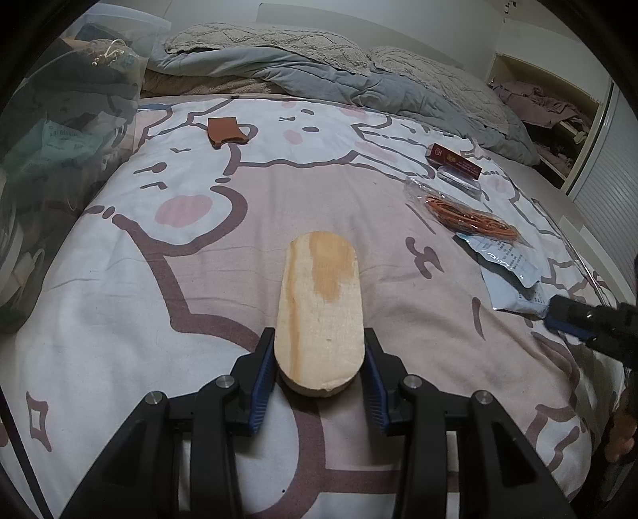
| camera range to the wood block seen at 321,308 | 11cm |
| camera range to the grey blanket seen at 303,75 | 55cm |
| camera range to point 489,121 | 70cm |
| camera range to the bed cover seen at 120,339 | 9cm |
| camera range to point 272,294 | 13cm |
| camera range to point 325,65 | 55cm |
